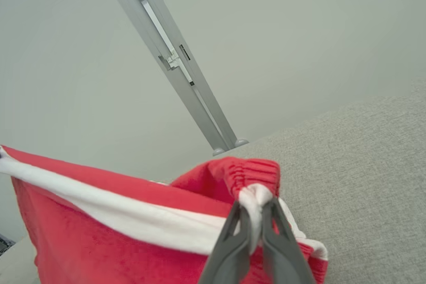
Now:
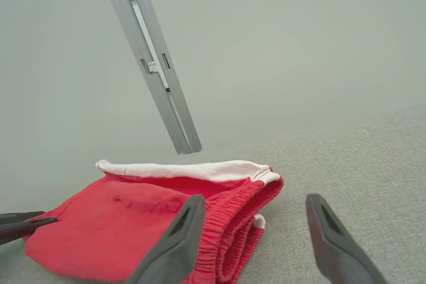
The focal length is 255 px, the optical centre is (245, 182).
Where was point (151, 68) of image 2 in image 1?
[171, 64]
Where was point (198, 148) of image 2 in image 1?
[233, 141]
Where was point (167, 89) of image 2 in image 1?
[191, 82]
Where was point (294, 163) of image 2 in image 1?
[353, 152]
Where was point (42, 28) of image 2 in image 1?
[58, 44]
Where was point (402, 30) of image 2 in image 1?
out of view
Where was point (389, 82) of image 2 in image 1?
out of view
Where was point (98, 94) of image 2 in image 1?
[124, 101]
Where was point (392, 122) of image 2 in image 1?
out of view
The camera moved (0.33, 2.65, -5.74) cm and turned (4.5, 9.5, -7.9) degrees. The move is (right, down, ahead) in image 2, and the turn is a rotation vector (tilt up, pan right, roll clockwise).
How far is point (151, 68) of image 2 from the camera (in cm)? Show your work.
In image 1: (171, 64)
Lens distortion: small
Corrected for the turn = (171, 64) rotated by (-4.5, -9.5, 7.9) degrees = (143, 69)
Parallax in x = 143 - 151 = -8 px, too small to triangulate
Estimated depth: about 62.1 cm
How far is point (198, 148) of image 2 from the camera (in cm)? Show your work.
In image 1: (233, 141)
Lens distortion: small
Corrected for the turn = (233, 141) rotated by (-4.5, -9.5, 7.9) degrees = (195, 156)
Parallax in y = 156 - 148 = 8 px, too small to triangulate
Estimated depth: about 74.2 cm
